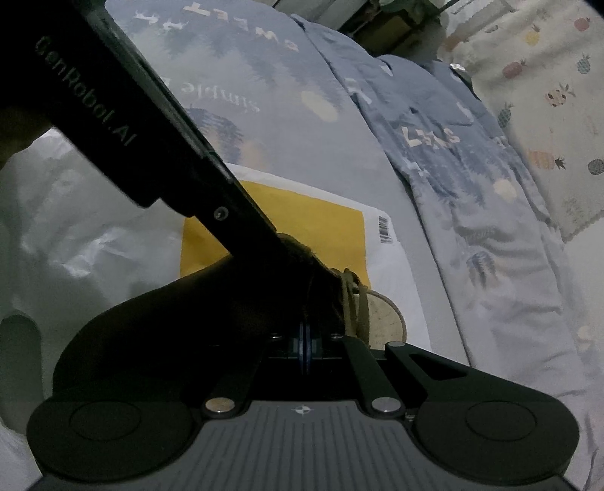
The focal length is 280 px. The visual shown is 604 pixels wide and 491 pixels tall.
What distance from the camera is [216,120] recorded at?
0.263 metres

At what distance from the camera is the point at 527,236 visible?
0.559 meters

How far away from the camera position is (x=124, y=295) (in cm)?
15.1

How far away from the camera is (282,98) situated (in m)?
0.365

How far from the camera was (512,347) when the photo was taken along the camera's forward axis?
48.4 centimetres

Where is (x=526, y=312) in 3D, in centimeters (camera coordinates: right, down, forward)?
(53.4, 13.5, 50.4)

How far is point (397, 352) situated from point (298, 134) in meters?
0.330

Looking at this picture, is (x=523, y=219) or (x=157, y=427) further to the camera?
(x=523, y=219)

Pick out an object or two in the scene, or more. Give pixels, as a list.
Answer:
- laces [353,298]
- pineapple-print cloth [547,94]

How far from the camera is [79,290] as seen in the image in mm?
132

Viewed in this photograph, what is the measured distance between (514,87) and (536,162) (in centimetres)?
36.4

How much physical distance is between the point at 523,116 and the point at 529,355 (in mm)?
975

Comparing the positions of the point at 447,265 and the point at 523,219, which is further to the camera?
the point at 523,219

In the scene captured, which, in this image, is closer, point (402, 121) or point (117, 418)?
point (117, 418)

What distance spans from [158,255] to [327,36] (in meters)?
0.891

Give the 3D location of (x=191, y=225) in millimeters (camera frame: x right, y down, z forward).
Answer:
(-79, -22, 193)

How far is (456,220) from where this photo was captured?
0.544 m

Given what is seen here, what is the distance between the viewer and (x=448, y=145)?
68.6 cm
